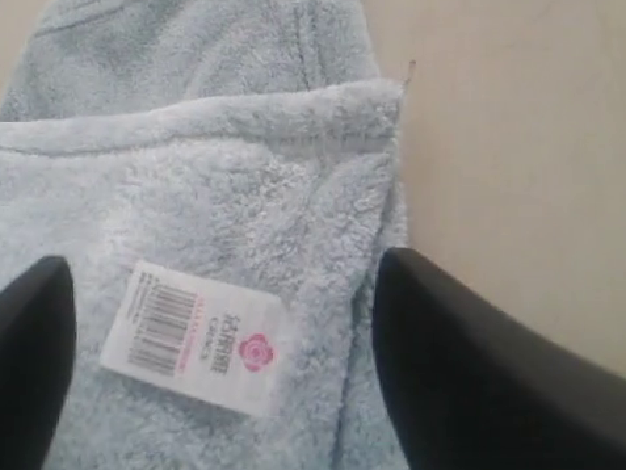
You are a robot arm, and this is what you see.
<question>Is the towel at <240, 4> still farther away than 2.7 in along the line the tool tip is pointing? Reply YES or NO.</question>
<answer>YES</answer>
